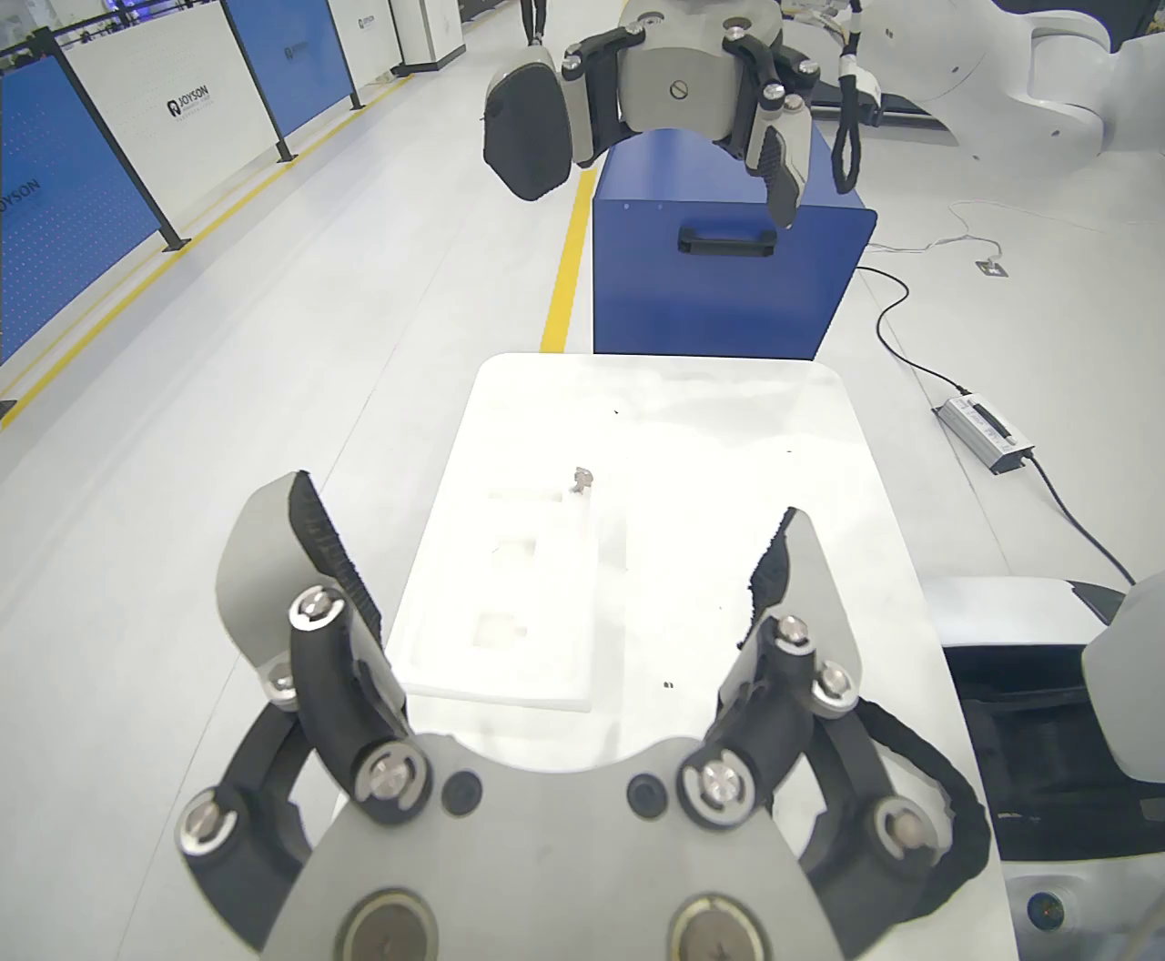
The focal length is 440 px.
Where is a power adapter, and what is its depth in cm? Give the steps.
Location: (977, 421)
Endpoints: (952, 398), (1021, 466)
Apparent size = sqrt((1021 - 952)^2 + (466 - 398)^2) = 97 px
True size ≈ 28.3 cm
Depth = focal length * true size / apparent size = 440 * 28.3 / 97 = 128.4 cm
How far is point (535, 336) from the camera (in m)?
1.76
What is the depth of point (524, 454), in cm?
63.3
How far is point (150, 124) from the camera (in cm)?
232.1
